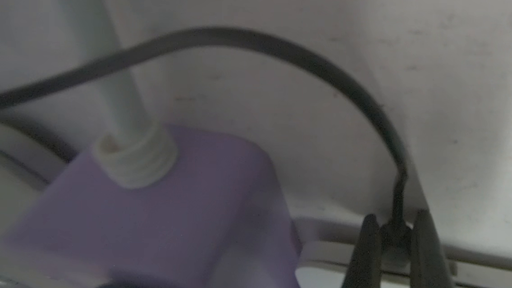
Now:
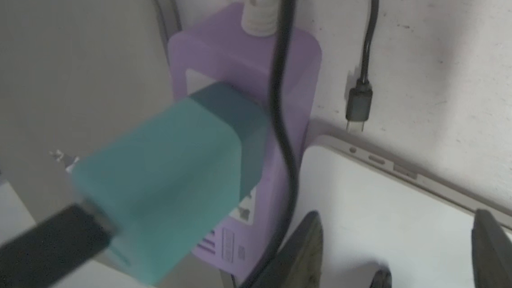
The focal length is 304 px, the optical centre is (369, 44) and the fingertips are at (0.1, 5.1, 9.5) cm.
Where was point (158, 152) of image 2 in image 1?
out of view
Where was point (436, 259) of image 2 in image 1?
out of view
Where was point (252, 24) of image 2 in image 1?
[125, 175]
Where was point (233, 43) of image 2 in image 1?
[108, 215]
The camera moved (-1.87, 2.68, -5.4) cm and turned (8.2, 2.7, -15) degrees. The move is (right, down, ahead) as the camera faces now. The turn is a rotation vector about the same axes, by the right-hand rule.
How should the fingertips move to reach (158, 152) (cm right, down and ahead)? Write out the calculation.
Match in image 1: out of view, so can't triangulate
Estimated depth: about 8.8 cm
Right of the camera: about -6.2 cm
Down from the camera: about 2.9 cm
Offset = (right, down, depth) - fingertips = (-6.2, 2.9, 8.8) - (0.1, 5.1, 9.5) = (-6.3, -2.2, -0.7) cm
Between the fingers? no
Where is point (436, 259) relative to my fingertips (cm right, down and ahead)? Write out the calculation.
Match in image 1: out of view, so can't triangulate
Estimated depth: about 15.2 cm
Right of the camera: about 3.3 cm
Down from the camera: about 10.0 cm
Offset = (right, down, depth) - fingertips = (3.3, 10.0, 15.2) - (0.1, 5.1, 9.5) = (3.2, 4.9, 5.7) cm
Between the fingers? no
